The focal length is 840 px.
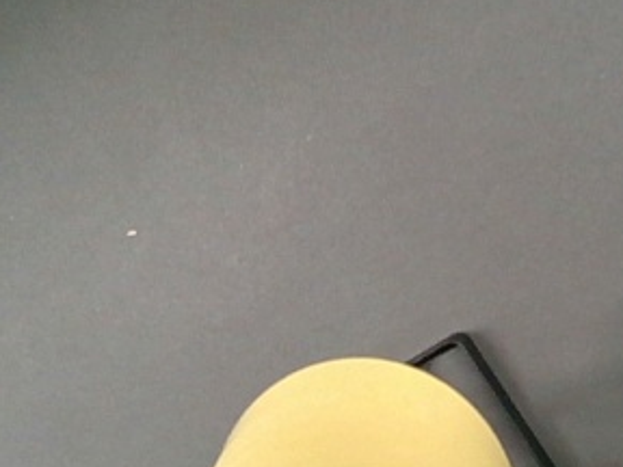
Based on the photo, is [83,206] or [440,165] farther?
[83,206]

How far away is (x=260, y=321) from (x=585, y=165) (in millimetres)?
144

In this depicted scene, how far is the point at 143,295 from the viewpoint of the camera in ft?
1.208

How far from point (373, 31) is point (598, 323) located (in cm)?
13.8

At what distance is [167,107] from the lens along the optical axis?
1.165ft

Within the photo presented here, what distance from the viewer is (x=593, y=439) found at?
30.5cm

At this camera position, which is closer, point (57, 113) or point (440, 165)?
point (440, 165)

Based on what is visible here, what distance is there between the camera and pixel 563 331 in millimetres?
306

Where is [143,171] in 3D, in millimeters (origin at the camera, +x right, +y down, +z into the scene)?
(-70, -25, 362)

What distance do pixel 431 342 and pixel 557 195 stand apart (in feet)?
0.245

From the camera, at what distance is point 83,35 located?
14.39 inches

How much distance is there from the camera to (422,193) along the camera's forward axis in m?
0.320

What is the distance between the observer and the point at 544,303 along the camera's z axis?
0.308 meters

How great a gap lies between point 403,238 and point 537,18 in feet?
0.309

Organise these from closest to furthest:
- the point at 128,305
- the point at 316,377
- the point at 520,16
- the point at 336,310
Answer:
the point at 316,377
the point at 520,16
the point at 336,310
the point at 128,305

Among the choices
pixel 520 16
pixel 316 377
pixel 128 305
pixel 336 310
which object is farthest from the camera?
pixel 128 305

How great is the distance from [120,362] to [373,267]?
126 millimetres

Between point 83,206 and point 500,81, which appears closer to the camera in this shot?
point 500,81

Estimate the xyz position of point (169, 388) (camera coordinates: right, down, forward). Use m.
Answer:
(-0.062, 0.068, 0.369)

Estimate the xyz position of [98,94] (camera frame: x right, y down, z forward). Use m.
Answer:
(-0.089, -0.058, 0.366)

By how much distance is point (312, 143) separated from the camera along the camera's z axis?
0.334 meters

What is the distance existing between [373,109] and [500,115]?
0.049m

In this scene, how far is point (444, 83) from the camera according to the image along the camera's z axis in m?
0.314
